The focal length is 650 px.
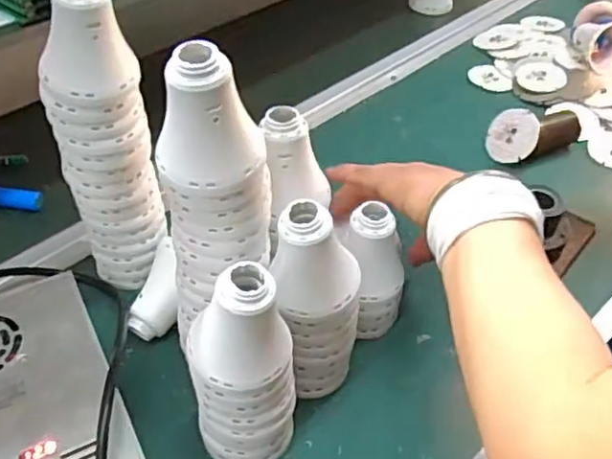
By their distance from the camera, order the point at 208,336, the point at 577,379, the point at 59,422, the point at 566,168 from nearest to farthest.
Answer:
the point at 577,379 → the point at 208,336 → the point at 59,422 → the point at 566,168

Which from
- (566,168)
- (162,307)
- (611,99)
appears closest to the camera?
(162,307)

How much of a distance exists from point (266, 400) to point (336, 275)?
0.09 metres

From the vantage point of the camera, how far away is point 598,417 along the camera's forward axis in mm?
292

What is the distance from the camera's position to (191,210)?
40.3cm

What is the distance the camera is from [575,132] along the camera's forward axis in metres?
0.73

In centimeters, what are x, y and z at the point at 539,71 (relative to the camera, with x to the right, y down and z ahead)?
(30.6, -20.7, 84.3)

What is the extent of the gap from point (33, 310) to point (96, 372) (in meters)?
0.09

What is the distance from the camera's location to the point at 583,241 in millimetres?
629

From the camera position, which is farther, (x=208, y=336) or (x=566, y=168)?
(x=566, y=168)

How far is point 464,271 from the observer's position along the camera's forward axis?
421 millimetres

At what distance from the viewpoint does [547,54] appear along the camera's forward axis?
87.0cm

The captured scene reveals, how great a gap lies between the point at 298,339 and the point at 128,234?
0.18m

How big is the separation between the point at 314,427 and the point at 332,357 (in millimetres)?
57

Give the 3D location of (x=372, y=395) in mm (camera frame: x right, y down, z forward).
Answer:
(52, 131, 512)

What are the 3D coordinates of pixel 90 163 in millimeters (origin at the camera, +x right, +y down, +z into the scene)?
(-160, -49, 482)

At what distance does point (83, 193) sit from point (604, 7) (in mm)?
745

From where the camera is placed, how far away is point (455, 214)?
0.45 meters

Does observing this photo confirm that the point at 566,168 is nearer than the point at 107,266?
No

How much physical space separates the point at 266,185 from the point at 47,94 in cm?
17.0

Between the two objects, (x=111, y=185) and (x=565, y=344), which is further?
(x=111, y=185)

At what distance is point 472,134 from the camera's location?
750 millimetres

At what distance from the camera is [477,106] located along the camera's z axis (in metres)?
0.80
